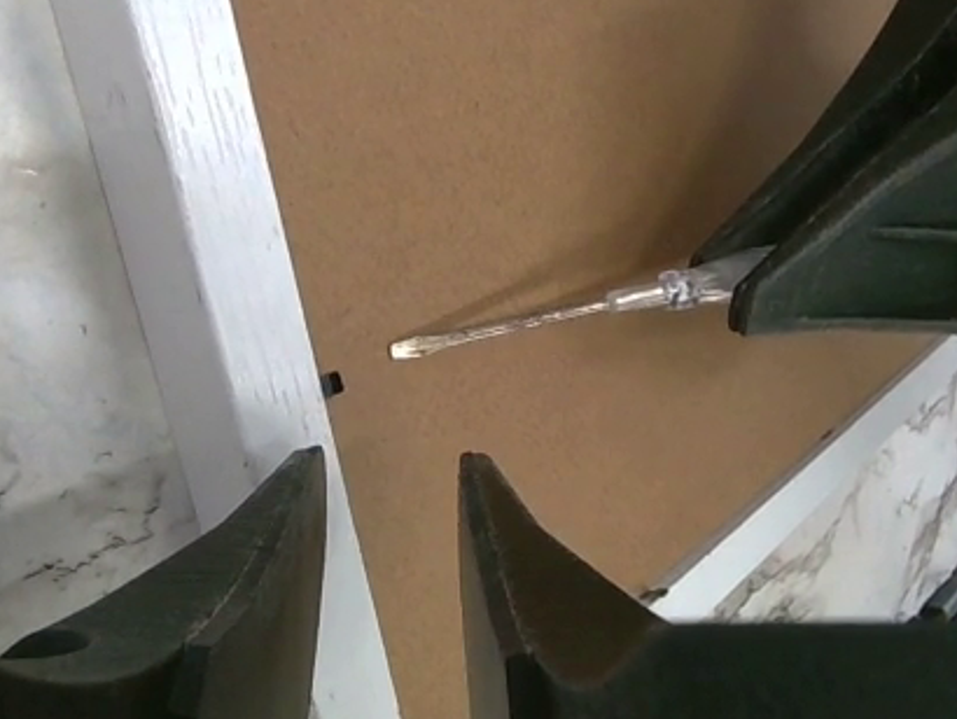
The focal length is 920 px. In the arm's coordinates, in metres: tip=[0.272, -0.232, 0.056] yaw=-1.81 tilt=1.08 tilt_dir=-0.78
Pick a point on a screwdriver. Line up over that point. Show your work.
Screwdriver: pixel (682, 288)
Spot straight below the gripper: (244, 449)
Offset right in the image ≈ 0.082 m
Offset up in the image ≈ 0.033 m
Image right, in the arm's axes = (cos(yaw), sin(yaw)) = (cos(-1.81), sin(-1.81)) = (-0.237, -0.972)
Image up, in the arm's axes = (-sin(yaw), cos(yaw)) = (0.972, -0.237)
Move = offset right × image right + offset up × image up = 0.082 × (-0.237, -0.972) + 0.033 × (0.972, -0.237) = (0.013, -0.088) m
New position = tip + move = (0.272, -0.232) + (0.013, -0.088) = (0.285, -0.320) m
Length of the move = √(0.013² + (-0.088)²) = 0.089 m
Lined up to begin with (within 0.02 m)? 0.089 ≥ 0.02, so no
